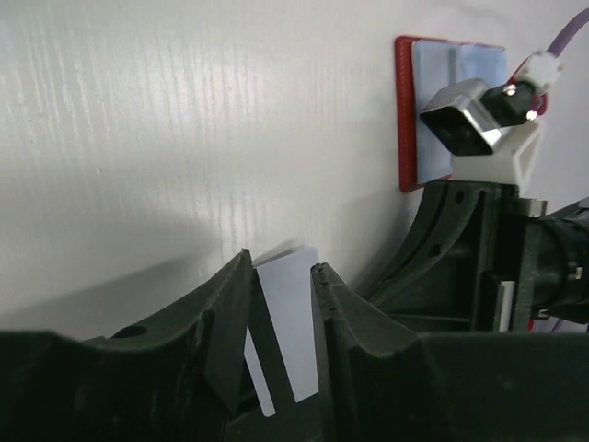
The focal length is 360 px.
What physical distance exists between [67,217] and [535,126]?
0.765 feet

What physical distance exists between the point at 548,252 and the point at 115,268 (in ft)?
0.74

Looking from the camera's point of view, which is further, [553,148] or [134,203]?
[553,148]

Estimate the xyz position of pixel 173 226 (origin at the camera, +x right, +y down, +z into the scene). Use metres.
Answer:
(-0.054, 0.000, 0.157)

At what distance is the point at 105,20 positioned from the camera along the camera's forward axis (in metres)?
0.13

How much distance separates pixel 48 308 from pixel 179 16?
0.12 meters

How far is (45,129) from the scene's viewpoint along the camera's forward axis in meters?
0.12

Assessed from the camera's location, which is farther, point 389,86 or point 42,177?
point 389,86

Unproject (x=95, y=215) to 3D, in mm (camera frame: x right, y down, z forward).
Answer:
(-77, -4, 137)

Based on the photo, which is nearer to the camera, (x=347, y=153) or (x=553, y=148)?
(x=347, y=153)

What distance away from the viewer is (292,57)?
7.25 inches

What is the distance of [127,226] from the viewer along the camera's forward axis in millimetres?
145

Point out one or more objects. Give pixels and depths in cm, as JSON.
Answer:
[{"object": "card holder", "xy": [433, 64], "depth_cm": 25.0}]

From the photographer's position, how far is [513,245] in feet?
0.63

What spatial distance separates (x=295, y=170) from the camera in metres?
0.20

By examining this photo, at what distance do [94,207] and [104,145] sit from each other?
0.02 metres

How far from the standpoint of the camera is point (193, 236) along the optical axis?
0.536 feet

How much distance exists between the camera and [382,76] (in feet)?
0.75
